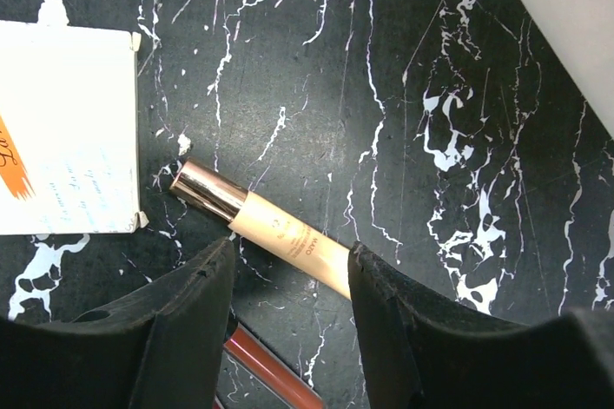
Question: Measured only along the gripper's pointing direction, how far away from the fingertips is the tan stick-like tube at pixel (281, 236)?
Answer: Moving straight along its axis, the tool tip reaches the level of the tan stick-like tube at pixel (281, 236) after 0.6 inches.

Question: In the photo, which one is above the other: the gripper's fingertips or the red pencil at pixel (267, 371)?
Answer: In the photo, the gripper's fingertips are above the red pencil at pixel (267, 371).

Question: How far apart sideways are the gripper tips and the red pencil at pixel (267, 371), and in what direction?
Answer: With respect to the gripper tips, the lateral displacement of the red pencil at pixel (267, 371) is 0.4 inches to the left.

